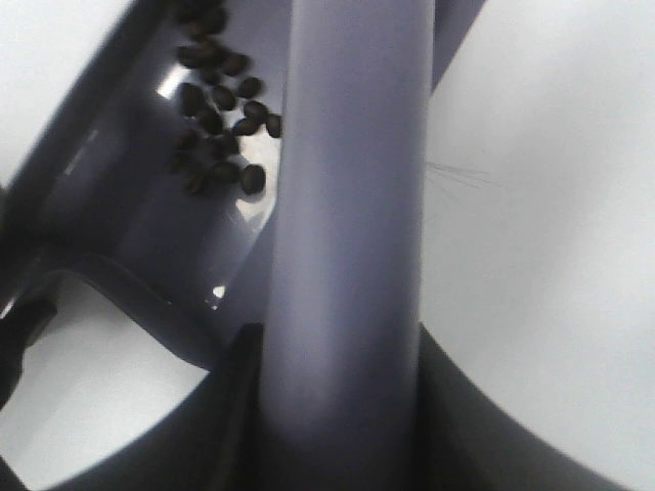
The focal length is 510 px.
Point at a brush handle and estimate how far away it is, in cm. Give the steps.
Pixel: (349, 184)
Endpoints: (275, 242), (418, 248)
Span in pixels = √((418 − 275)² + (248 − 242)²) = 143 px
Real span ≈ 2.7 cm
Distance = focal length × real span / span in pixels = 510 × 2.7 / 143 = 9.6 cm
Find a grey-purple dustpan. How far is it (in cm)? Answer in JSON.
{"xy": [153, 224], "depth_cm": 19.1}
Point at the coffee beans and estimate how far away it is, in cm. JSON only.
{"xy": [214, 121], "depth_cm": 18.5}
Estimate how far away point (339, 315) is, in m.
0.091
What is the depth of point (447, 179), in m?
0.182
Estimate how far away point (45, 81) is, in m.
0.187
